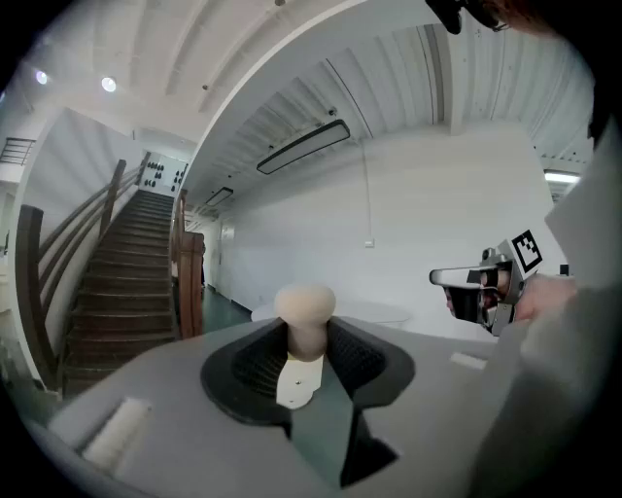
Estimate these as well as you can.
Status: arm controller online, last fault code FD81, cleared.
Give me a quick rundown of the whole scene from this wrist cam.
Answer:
A fisheye view of a white-walled indoor space with a ribbed ceiling and a dark staircase with wooden railings on the left. In the foreground, black gripper fingers are around a pale, rounded object. On the right, a hand is by a metallic device with a black-and-white square marker.
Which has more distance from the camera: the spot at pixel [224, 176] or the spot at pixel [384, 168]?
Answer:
spot at pixel [224, 176]
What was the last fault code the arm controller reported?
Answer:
The last fault code was FD81.
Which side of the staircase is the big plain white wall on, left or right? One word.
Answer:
Right
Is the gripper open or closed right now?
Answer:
Closed on an object
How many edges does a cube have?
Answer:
12 edges
